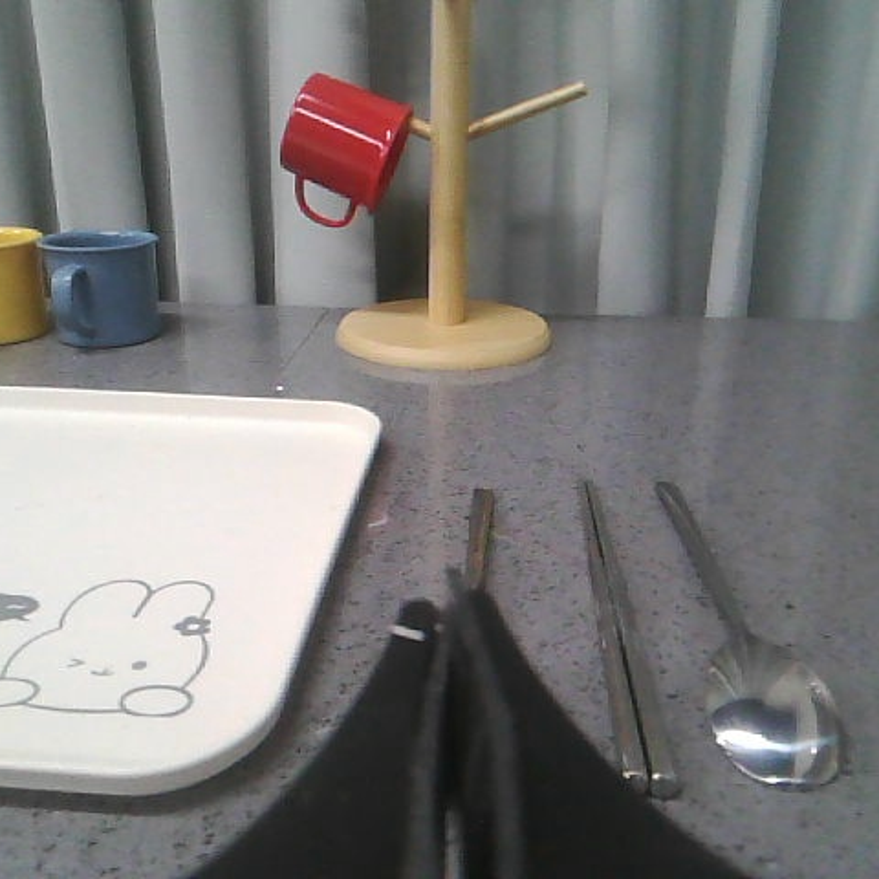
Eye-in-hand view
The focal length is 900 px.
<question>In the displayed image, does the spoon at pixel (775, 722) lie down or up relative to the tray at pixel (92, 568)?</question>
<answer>down</answer>
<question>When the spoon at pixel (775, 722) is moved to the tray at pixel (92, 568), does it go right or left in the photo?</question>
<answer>left</answer>
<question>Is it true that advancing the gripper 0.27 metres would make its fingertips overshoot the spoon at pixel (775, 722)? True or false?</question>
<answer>true</answer>
